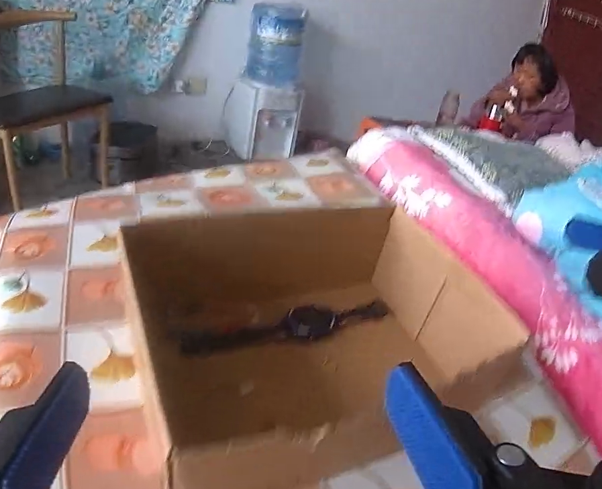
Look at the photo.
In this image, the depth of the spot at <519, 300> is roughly 0.526 m.
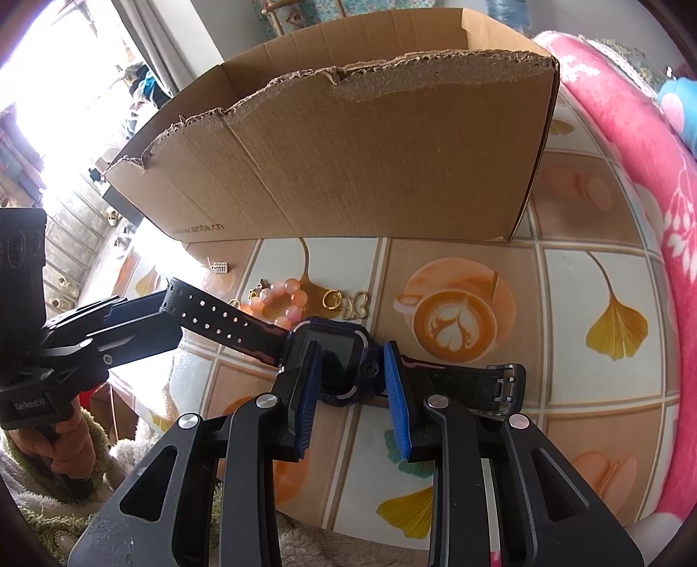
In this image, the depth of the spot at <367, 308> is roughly 0.148 m.
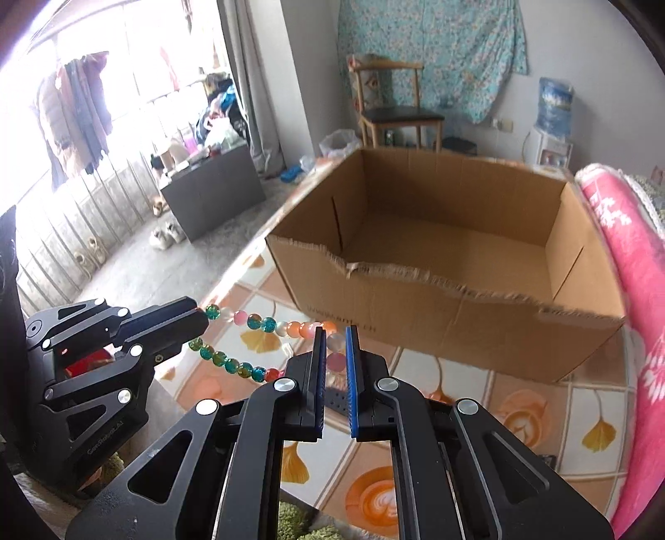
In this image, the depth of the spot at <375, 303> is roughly 0.195 m.
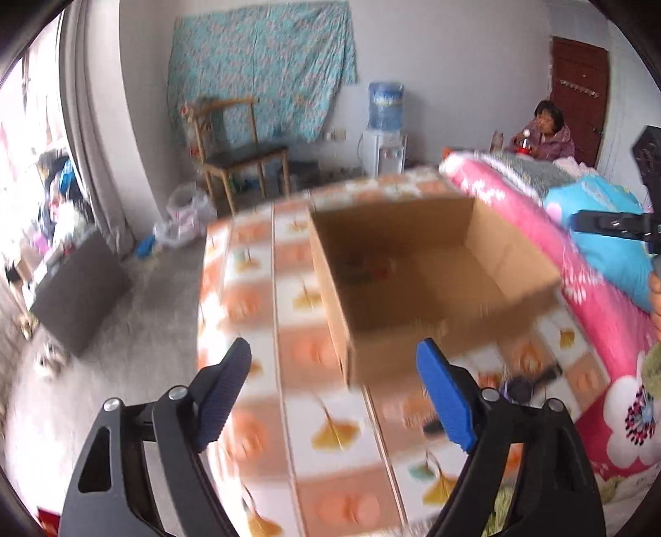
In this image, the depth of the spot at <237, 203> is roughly 1.586 m.
